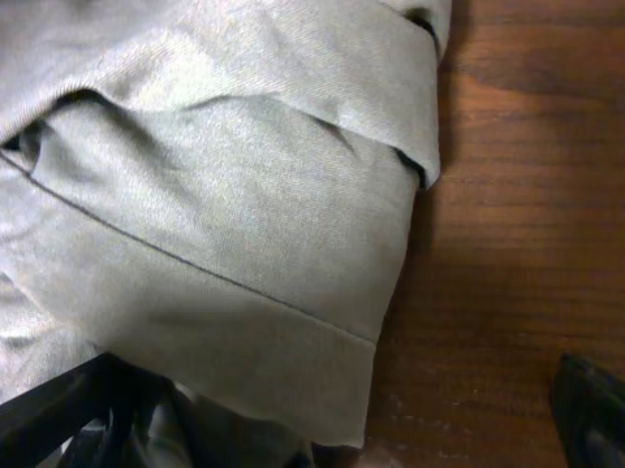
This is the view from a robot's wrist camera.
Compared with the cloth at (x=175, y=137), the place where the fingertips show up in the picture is lower.
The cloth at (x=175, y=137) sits 6.9 centimetres from the gripper's fingertips.
